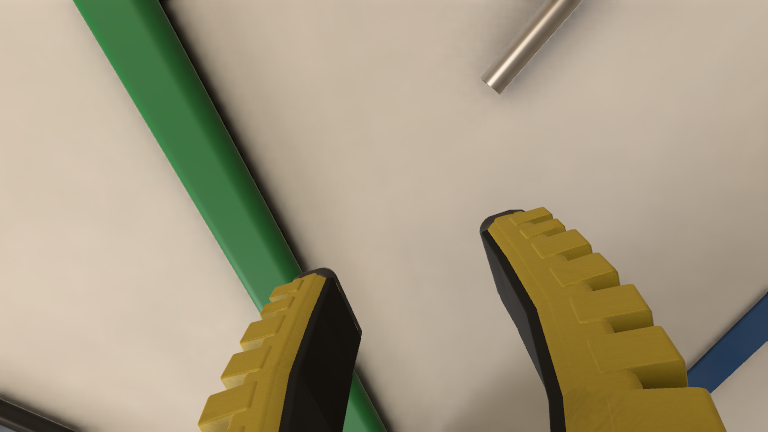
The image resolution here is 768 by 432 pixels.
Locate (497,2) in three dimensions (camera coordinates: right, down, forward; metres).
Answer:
(0.052, -0.097, 0.205)

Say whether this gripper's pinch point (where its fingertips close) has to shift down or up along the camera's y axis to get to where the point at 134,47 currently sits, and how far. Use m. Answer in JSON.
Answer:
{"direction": "up", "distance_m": 0.098}

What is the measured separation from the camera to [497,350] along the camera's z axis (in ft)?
0.934

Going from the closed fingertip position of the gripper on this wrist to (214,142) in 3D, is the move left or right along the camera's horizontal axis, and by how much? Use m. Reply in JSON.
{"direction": "left", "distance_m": 0.093}

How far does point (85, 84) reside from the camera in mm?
225

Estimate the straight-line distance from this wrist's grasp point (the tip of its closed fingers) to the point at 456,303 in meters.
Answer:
0.138

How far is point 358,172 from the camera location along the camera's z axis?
239mm

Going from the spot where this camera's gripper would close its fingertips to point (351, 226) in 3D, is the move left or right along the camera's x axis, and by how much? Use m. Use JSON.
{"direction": "left", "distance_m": 0.029}

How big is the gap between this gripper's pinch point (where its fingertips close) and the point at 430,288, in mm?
130

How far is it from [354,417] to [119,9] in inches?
10.06

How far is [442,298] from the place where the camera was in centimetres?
27.0

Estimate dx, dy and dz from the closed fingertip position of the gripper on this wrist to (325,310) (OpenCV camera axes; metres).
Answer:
(-0.027, 0.004, -0.013)

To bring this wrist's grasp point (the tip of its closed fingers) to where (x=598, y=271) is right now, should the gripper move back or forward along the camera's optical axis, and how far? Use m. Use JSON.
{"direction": "back", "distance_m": 0.047}

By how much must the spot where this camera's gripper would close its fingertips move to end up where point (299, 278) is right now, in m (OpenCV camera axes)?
(-0.037, -0.003, 0.001)

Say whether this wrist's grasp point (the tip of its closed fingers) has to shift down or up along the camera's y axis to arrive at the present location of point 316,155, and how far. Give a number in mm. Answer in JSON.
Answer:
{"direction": "up", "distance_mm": 54}

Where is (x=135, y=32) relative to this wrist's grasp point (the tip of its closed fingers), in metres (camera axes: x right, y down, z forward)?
(-0.120, -0.103, 0.057)

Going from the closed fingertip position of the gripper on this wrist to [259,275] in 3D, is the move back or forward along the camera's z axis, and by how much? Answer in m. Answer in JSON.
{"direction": "forward", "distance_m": 0.106}

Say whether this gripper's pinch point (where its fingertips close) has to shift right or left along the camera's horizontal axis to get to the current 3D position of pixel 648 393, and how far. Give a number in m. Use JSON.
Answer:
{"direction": "right", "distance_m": 0.028}

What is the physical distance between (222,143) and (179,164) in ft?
0.079
